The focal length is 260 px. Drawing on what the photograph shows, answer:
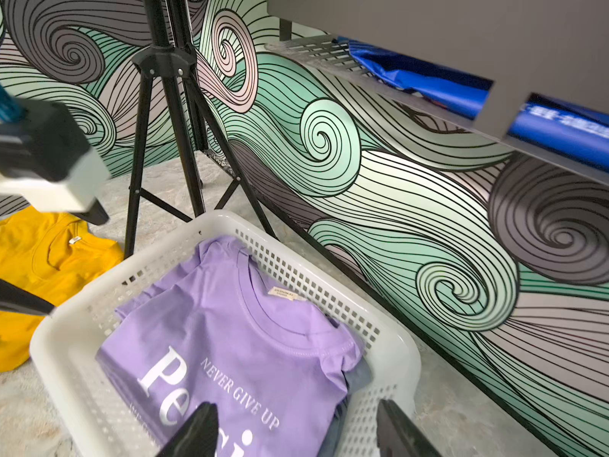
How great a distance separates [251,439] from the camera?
0.26 m

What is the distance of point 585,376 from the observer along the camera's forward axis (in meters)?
0.33

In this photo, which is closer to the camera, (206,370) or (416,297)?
(206,370)

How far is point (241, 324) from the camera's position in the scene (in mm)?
340

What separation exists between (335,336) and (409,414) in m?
0.11

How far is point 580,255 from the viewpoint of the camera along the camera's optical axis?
284mm

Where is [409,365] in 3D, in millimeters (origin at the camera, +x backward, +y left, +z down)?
(-300, -118, 145)

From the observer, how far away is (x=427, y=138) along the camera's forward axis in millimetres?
333

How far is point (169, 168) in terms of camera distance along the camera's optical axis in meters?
0.58

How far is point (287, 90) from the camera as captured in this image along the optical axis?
0.45 metres

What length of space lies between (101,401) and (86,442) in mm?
43

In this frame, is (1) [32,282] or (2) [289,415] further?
(1) [32,282]

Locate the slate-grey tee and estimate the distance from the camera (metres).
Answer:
[357, 376], 0.329 metres

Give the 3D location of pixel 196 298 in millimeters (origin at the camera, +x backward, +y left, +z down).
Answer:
(-348, 151, 91)

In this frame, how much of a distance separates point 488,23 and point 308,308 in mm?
311

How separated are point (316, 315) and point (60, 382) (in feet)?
0.91

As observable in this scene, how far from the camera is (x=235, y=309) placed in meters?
0.35
